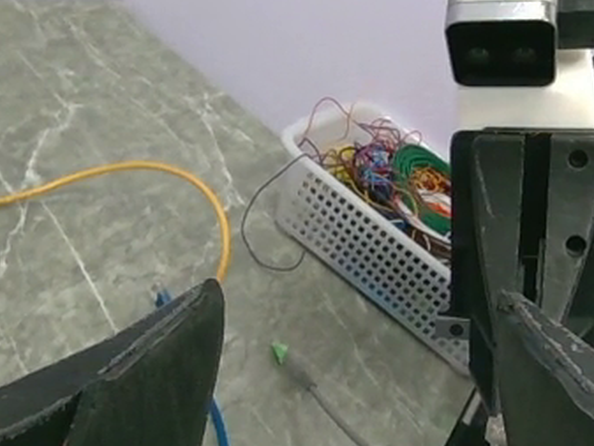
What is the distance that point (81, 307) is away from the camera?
54.9cm

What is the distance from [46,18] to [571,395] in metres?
0.896

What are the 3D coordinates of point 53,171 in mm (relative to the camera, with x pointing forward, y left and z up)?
(656, 218, 46)

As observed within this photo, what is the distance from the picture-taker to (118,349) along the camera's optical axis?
0.353 ft

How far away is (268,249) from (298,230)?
0.136ft

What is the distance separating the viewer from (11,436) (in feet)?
0.243

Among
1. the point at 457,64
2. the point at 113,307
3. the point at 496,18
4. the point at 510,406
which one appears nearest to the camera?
the point at 510,406

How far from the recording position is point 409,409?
24.97 inches

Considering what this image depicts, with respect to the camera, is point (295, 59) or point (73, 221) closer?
point (73, 221)

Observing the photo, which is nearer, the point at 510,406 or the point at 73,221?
the point at 510,406

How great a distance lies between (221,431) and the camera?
0.518 meters

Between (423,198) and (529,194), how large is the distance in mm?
514

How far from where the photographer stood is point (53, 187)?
638mm

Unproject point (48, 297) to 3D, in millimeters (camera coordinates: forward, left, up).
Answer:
(542, 184, -55)

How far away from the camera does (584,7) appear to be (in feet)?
0.802

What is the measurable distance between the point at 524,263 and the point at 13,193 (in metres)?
0.482

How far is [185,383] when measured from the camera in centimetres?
12.8

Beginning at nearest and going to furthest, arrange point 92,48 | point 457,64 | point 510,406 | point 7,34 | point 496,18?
point 510,406
point 496,18
point 457,64
point 7,34
point 92,48

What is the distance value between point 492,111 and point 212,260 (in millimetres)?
431

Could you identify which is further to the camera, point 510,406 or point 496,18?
point 496,18

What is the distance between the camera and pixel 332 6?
0.880 m

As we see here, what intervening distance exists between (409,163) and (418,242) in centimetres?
11.3

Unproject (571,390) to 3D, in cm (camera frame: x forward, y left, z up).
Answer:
(8.7, -3.6, -2.2)
